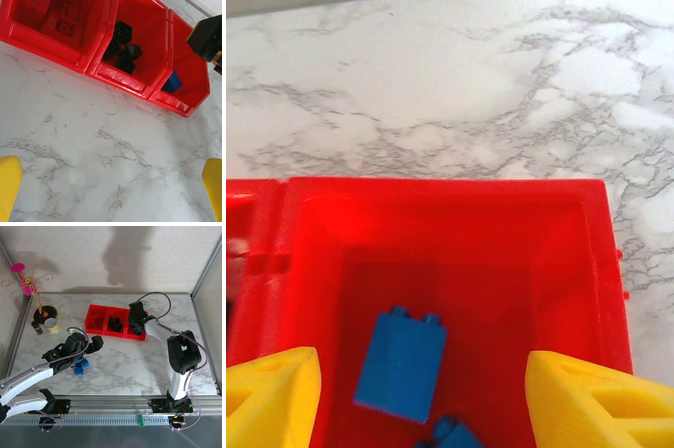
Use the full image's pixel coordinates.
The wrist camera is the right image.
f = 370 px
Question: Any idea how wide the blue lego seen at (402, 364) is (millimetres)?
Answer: About 31 mm

